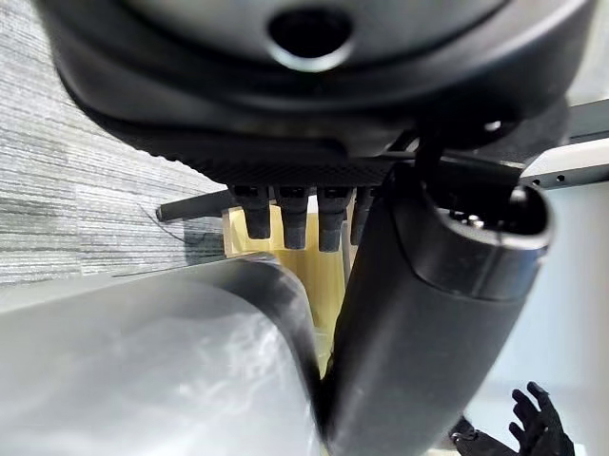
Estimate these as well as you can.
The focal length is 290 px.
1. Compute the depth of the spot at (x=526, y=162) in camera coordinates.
around 0.057 meters
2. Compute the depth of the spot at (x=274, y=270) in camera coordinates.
around 0.117 meters
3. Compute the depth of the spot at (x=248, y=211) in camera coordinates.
around 0.156 meters
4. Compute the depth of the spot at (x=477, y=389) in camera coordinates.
around 0.066 meters
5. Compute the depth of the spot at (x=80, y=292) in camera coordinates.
around 0.086 meters
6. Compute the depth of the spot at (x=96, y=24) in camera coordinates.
around 0.041 meters
